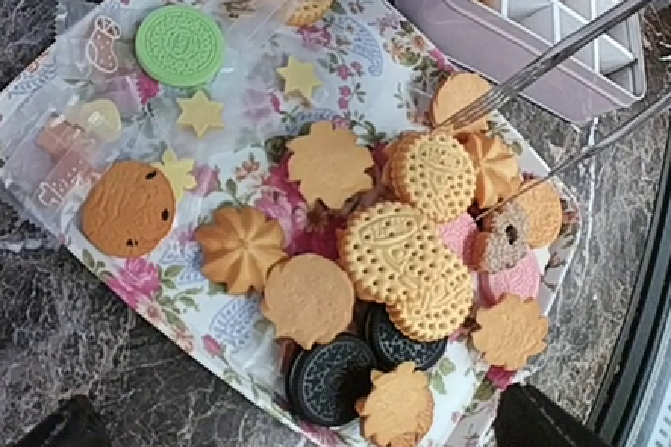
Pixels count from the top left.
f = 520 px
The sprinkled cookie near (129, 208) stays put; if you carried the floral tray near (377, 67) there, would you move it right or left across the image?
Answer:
left
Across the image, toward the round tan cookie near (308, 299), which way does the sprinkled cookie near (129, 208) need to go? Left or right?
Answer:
right
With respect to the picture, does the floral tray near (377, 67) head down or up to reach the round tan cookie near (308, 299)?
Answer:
down
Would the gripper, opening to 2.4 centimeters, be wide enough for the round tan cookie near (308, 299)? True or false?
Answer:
False.
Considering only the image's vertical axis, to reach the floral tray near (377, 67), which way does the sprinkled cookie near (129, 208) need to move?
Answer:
up
